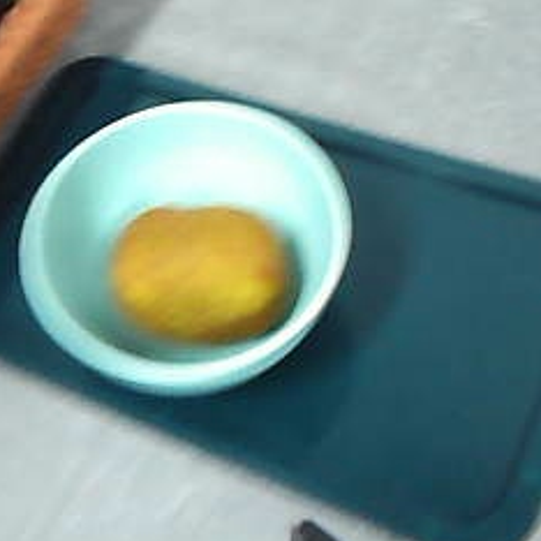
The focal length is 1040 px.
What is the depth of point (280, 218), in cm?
42.2
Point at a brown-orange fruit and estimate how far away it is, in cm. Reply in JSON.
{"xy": [199, 269], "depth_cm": 39.6}
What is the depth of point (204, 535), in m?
0.396
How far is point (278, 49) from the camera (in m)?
0.499
